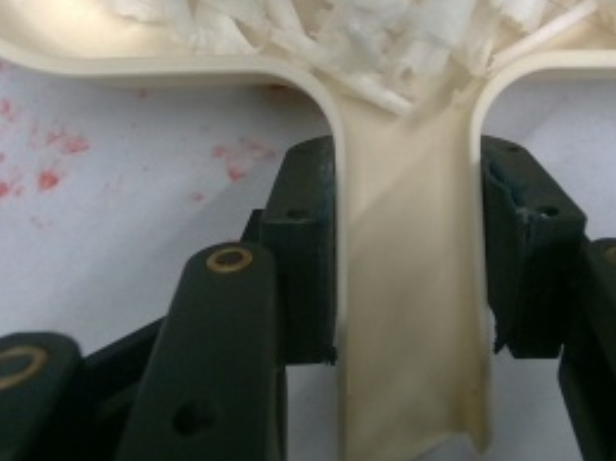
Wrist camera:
- Distance of the spot at pixel [355, 155] from the lens? Reply in plain English.
- Roughly 9.7 centimetres.
- camera to the spot at pixel [134, 245] distance pls
Reply in plain English.
- Its depth is about 11.5 centimetres.
- 10 centimetres: is the spot at pixel [519, 207] farther than that from the camera?
- no
- What's the depth to the spot at pixel [522, 46]? Reply in plain English.
- Approximately 8.9 centimetres.
- How far away from the viewer does the spot at pixel [400, 343] sit? Reply in plain English.
- Somewhere near 9.7 centimetres.
- Along the viewing direction, how far away is the spot at pixel [39, 193]? Reply in plain English.
- Somewhere near 11.7 centimetres.
